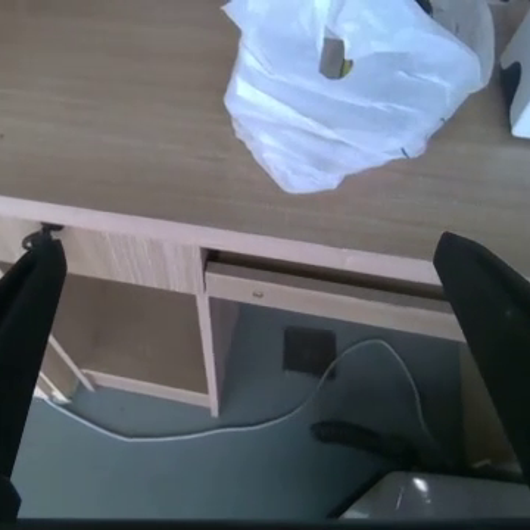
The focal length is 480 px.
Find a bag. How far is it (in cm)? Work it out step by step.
Location: (323, 127)
Edge pixels: (225, 96), (467, 96)
Span in the image = 467 − 225 = 242 px
True span ≈ 18.0 cm
Depth = focal length × true span / span in the image = 480 × 18.0 / 242 = 35.7 cm
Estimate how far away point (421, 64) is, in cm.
33.0
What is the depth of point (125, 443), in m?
1.002
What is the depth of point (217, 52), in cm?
51.8
